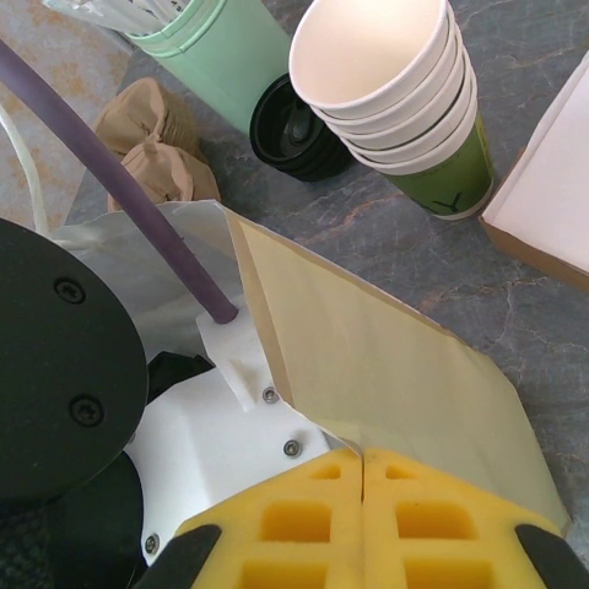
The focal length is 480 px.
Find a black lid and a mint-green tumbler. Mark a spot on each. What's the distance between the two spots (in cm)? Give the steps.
Black lid: at (291, 138), depth ≈ 43.3 cm
Mint-green tumbler: at (226, 48), depth ≈ 40.0 cm
Offset across the image ≈ 8.2 cm
Depth offset = 43.3 − 40.0 = 3.3 cm
Distance = √(offset across the image² + depth offset²) = √(8.2² + 3.3²) = 8.8 cm
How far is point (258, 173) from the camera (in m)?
0.501
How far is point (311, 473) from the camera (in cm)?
7.9
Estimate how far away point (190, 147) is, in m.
0.495
